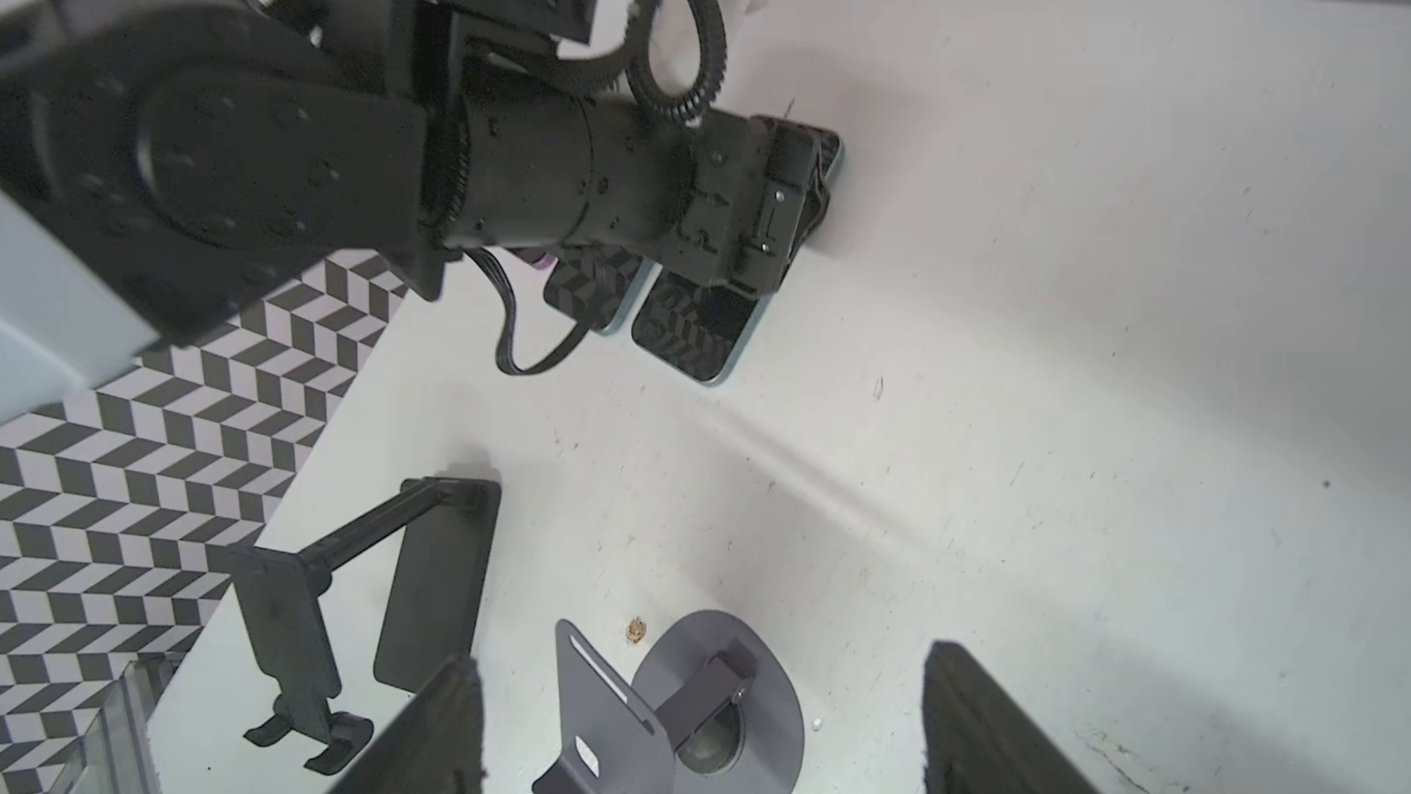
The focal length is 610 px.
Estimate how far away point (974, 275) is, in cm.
27.9
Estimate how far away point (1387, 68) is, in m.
0.231
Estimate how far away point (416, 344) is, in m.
0.456
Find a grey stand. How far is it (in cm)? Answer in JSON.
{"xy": [707, 705], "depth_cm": 24.7}
